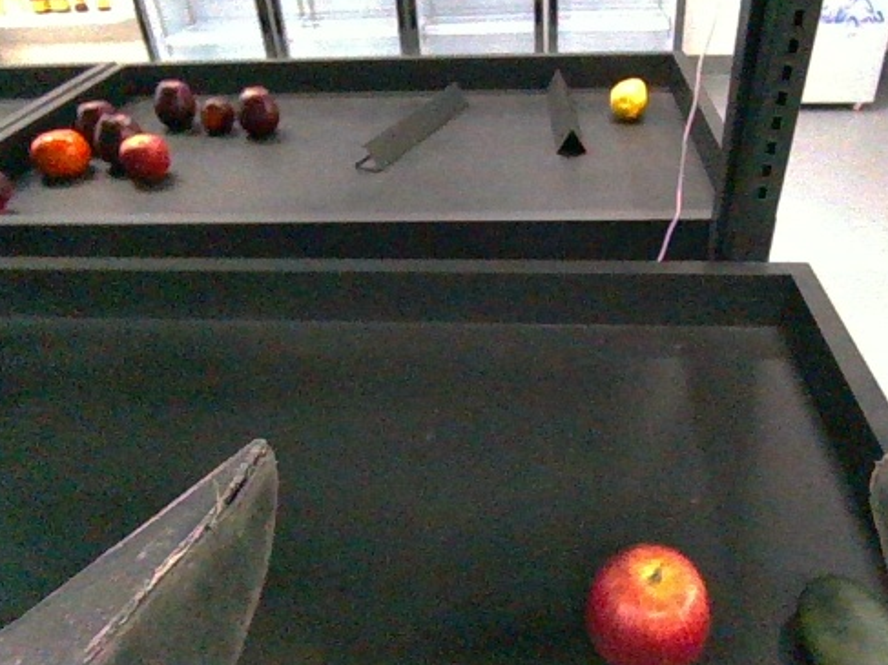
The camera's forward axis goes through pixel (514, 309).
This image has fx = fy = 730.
Give the red apple's location relative to the fingertip point as (x, y, z) in mm; axes follow the camera with x right, y up, z forward.
Answer: (76, -170, 360)
